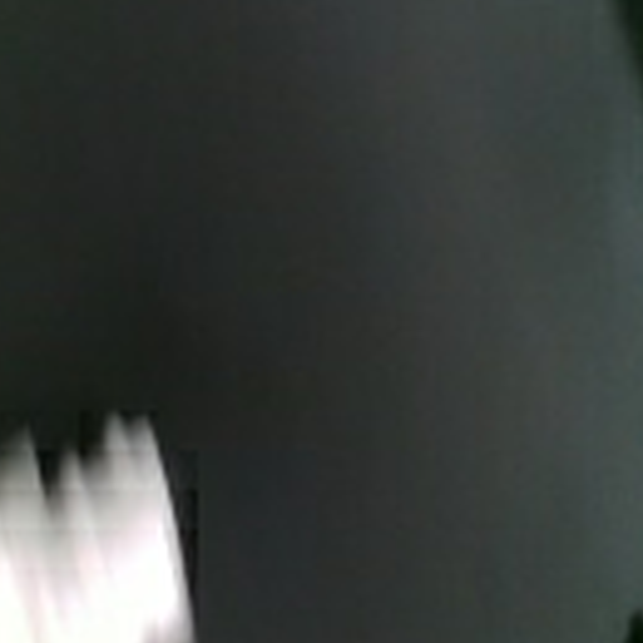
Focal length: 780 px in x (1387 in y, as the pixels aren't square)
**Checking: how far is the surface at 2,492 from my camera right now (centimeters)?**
14.4 centimeters.

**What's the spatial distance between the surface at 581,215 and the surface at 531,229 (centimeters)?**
1.1 centimeters.

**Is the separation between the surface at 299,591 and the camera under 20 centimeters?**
Yes.

